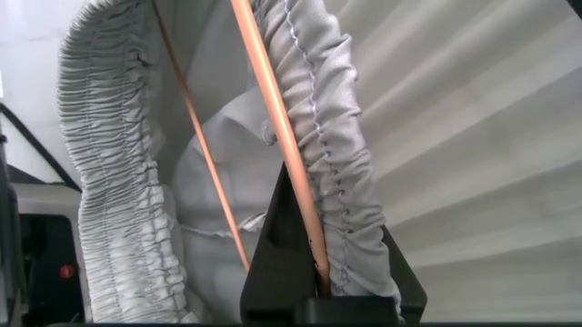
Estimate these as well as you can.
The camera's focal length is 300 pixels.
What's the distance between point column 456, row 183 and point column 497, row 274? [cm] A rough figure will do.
approx. 30 cm
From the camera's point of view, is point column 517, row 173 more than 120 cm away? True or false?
false
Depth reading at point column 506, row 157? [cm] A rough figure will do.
approx. 83 cm
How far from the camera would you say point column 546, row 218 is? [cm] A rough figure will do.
approx. 77 cm
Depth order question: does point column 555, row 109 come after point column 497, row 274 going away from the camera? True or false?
false
